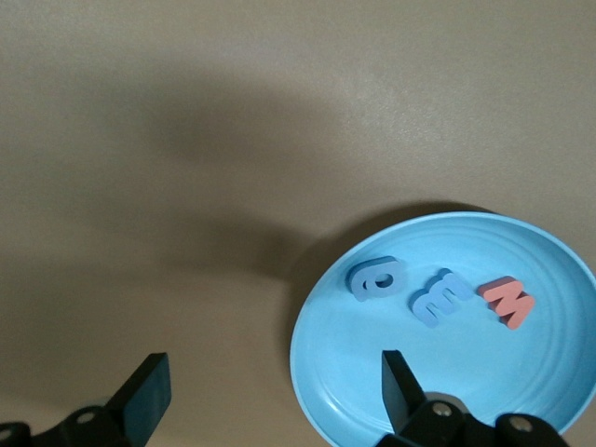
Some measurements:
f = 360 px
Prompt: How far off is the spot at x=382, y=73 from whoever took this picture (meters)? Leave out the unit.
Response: 0.202

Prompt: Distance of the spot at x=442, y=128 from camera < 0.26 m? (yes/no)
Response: yes

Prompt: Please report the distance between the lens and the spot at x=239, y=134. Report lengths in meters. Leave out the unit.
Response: 0.213

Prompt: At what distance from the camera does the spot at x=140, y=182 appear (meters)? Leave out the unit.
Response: 0.223

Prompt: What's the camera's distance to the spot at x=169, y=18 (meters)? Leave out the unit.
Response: 0.196

